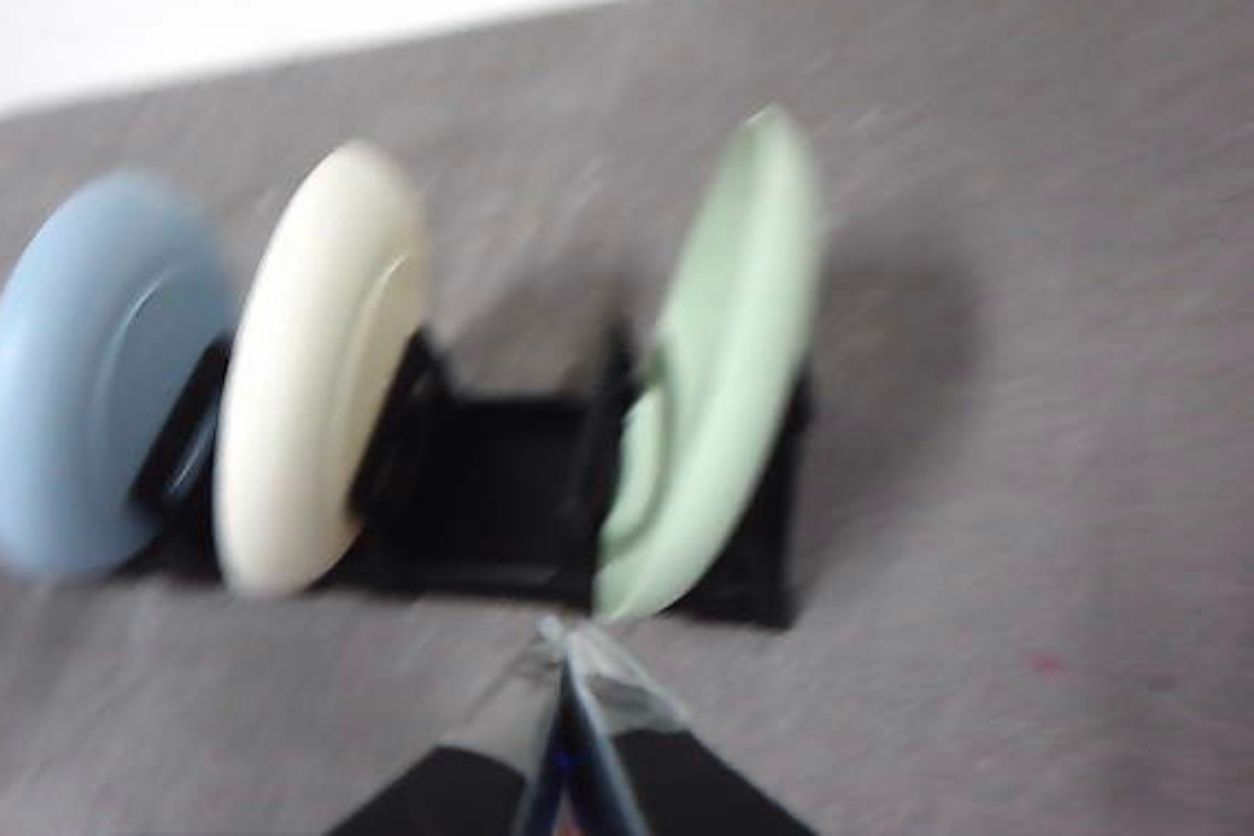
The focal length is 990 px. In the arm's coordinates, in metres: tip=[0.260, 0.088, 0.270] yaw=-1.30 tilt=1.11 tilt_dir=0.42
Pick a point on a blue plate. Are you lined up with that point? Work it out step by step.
Blue plate: at (113, 306)
Going straight down, the gripper lands: below the picture
Gap right in the picture ≈ -0.230 m
Gap up in the picture ≈ 0.258 m
Picture right, in the arm's axes = (cos(yaw), sin(yaw)) = (cos(-1.30), sin(-1.30)) = (0.267, -0.964)
Picture up, in the arm's axes = (-sin(yaw), cos(yaw)) = (0.964, 0.267)
Move = gap right · picture right + gap up · picture up = -0.230 · (0.267, -0.964) + 0.258 · (0.964, 0.267) = (0.187, 0.291) m
Goal = tip + move = (0.260, 0.088) + (0.187, 0.291) = (0.447, 0.379) m
Distance to move = √(0.187² + 0.291²) = 0.346 m
Lined up (within 0.02 m)? 0.346 ≥ 0.02, so no
